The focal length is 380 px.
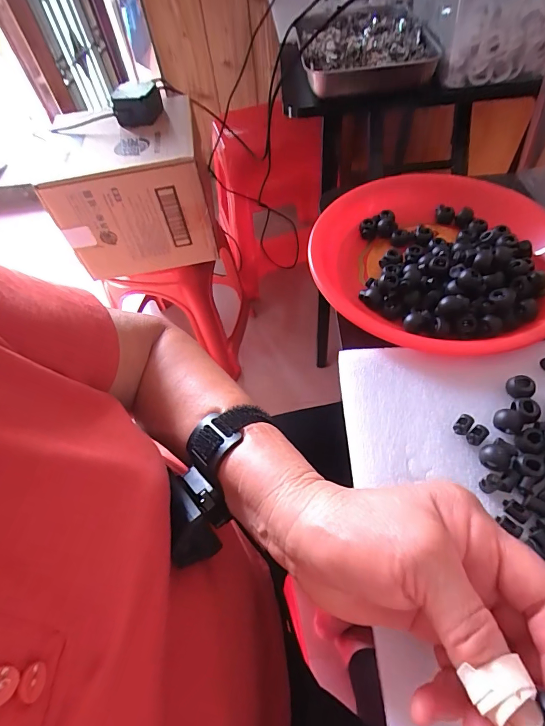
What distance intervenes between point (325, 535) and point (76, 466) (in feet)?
0.418

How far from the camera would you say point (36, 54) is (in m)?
1.026

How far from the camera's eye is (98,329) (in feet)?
0.883

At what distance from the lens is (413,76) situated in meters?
0.553

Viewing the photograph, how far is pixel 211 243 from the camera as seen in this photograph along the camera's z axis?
0.828 meters

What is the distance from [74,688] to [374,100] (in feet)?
2.366

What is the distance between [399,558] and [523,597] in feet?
0.184

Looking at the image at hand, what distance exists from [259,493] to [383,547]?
0.076 metres

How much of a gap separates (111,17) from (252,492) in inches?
68.39

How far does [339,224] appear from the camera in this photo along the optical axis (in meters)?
0.414

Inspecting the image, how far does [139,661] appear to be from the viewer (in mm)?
179

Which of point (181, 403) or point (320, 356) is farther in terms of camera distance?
point (320, 356)

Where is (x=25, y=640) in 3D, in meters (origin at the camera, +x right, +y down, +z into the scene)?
(-0.097, 0.109, 0.150)

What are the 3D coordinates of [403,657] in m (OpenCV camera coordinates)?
(0.068, 0.153, 0.199)

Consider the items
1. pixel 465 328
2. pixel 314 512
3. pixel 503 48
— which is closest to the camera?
pixel 314 512

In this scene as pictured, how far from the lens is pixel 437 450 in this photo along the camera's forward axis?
261 mm

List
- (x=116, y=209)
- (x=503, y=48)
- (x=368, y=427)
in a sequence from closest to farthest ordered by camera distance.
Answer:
(x=368, y=427) → (x=503, y=48) → (x=116, y=209)

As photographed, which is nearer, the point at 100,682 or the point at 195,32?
the point at 100,682

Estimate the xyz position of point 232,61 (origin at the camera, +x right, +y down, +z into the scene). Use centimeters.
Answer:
(-12.8, -95.7, 121.8)

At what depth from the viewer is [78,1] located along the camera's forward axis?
44.04 inches

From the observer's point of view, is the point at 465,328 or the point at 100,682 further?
the point at 465,328

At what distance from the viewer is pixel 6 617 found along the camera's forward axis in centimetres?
14.8
